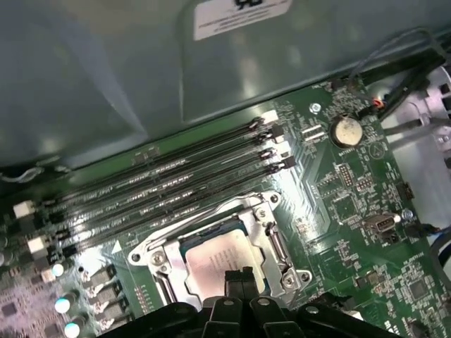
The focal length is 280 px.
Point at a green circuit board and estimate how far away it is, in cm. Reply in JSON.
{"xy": [335, 186], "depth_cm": 19.2}
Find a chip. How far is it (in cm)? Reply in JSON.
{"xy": [418, 289], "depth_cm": 19.6}
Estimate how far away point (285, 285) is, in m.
0.18
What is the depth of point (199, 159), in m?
0.18
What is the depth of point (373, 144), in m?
0.20
